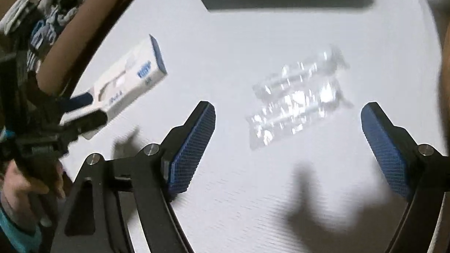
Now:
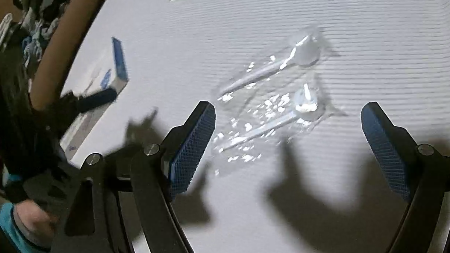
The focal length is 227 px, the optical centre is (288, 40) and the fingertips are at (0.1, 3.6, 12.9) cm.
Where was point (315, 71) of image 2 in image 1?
[333, 76]
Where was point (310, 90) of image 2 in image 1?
[331, 87]
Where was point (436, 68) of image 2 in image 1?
[417, 82]
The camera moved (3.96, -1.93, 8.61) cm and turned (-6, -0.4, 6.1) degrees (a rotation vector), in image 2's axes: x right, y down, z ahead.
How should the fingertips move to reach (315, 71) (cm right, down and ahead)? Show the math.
In image 1: (333, 76)
Lens distortion: small
Without the rotation = (333, 76) rotated by (6, 0.4, -6.1) degrees = (336, 47)
Shift in y = 47 - 71 = -24 px
Pixels from centre = 47 - 40 = 7 px
Depth = (focal length * move down - pixels from centre * move ahead) / shift = (227 * (-1.93) - 7 * 8.61) / (-24) = (-438.11 - 60.27) / (-24) = -498.38 / (-24) = 20.8 cm
Right of the camera = (x - centre x) * depth / focal length = (315 - 288) * 20.8 / 227 = 2.5 cm
Down from the camera = (y - centre y) * depth / focal length = (71 - 40) * 20.8 / 227 = 2.8 cm
Offset = (right, down, depth) - fingertips = (2.5, 2.8, 20.8) - (0.1, 3.6, 12.9) = (2.4, -0.8, 7.9) cm
Would closing now pinch that exact spot? no
